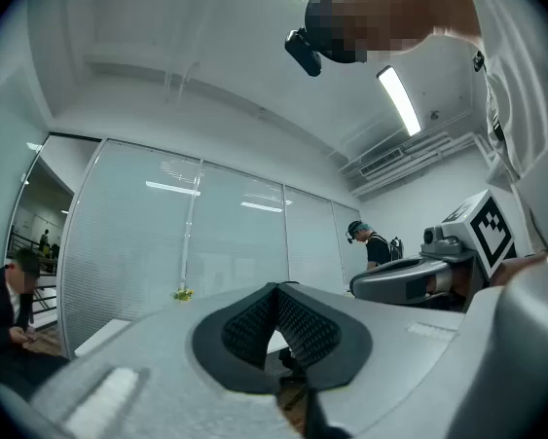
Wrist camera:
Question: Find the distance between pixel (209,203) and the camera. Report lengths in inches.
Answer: 54.1 in

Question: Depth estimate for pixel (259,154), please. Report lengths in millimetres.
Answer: 1911 mm

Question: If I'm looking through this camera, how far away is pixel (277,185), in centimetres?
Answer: 192.2 cm

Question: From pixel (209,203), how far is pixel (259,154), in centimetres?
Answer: 101.8 cm

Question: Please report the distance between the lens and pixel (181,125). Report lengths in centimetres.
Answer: 139.8 cm

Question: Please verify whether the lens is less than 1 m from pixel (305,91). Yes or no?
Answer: no

